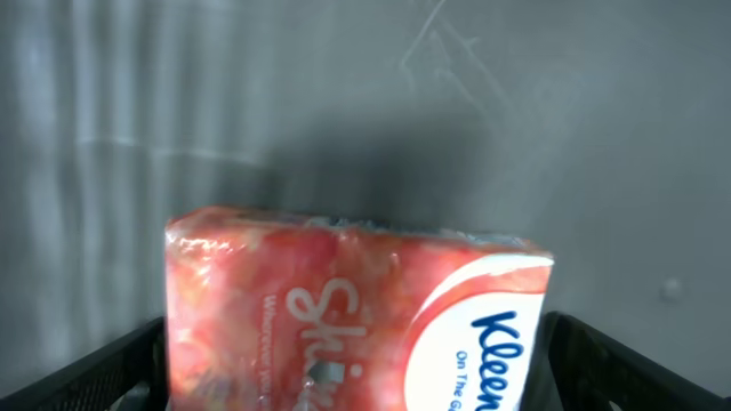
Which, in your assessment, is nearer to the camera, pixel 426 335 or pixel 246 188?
pixel 426 335

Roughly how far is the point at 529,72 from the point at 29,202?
0.133 m

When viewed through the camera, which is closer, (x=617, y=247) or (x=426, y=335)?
(x=426, y=335)

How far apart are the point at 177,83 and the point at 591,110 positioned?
100 millimetres

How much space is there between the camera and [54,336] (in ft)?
0.349

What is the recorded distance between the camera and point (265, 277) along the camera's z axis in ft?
0.230

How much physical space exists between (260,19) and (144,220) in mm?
60

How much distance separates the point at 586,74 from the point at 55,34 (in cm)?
12.7

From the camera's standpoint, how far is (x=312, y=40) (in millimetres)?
86

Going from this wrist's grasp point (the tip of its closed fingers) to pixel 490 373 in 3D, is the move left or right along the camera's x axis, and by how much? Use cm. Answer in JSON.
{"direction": "right", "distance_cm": 2.6}

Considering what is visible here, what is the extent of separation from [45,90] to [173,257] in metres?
0.063

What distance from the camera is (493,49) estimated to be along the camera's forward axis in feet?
0.279

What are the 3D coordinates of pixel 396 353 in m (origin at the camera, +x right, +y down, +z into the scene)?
(0.006, 0.029, 0.072)

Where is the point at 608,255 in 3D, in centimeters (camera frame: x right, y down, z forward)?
(6.2, 1.3, 9.5)

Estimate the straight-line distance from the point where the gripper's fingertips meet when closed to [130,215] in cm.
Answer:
6.9

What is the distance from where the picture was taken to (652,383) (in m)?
0.062

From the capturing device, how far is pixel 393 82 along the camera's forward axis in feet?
0.287

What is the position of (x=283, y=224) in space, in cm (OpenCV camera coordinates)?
(-1.6, 0.4, 7.4)

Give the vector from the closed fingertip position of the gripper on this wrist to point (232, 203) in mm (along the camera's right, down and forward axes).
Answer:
(-33, -34, 0)

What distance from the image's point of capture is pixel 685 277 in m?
0.095

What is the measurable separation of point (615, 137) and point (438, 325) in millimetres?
63

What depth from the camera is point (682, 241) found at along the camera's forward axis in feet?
0.304

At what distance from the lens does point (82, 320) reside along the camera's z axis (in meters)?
0.105
